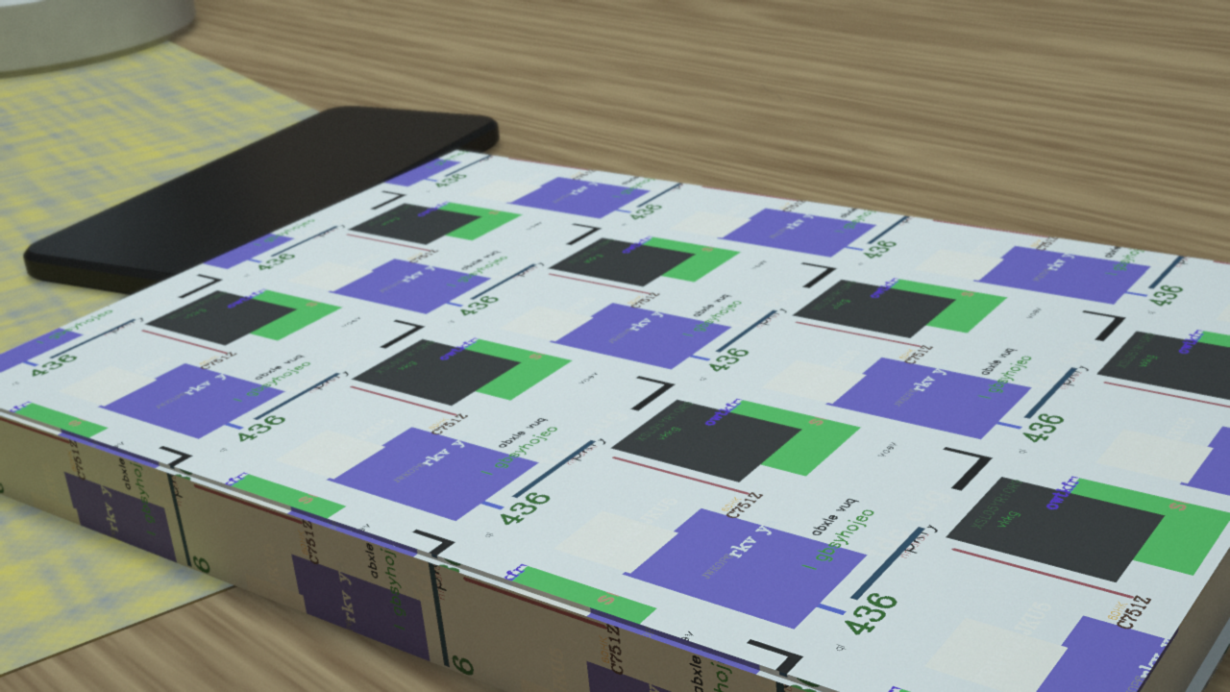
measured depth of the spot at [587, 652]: 24.0 centimetres
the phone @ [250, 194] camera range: 47.8 centimetres
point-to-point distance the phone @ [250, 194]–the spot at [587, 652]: 27.6 centimetres
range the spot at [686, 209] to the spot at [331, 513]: 15.4 centimetres
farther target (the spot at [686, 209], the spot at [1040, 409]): the spot at [686, 209]
